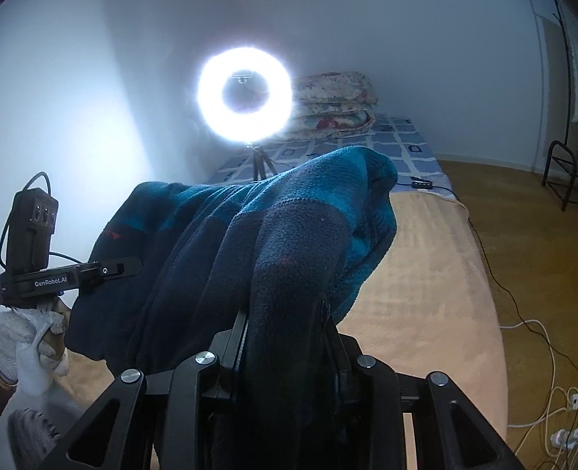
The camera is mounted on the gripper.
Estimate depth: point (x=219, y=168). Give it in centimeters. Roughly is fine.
Somewhere near 104 centimeters.
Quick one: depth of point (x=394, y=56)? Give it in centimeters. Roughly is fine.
Depth: 115 centimeters.
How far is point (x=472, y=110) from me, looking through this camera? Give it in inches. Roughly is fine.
Looks like 47 inches.
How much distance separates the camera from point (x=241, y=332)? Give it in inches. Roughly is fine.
4 inches from the camera.
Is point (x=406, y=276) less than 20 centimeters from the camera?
No.
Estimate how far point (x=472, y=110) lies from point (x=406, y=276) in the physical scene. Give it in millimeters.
Estimated: 1632 millimeters.
